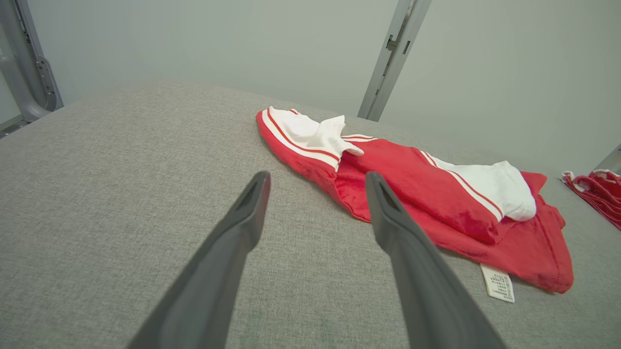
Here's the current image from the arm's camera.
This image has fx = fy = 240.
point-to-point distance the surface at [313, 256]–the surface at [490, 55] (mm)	797
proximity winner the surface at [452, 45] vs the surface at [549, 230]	surface at [549, 230]
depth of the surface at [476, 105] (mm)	743
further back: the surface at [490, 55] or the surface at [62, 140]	surface at [490, 55]
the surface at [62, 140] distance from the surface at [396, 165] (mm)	364
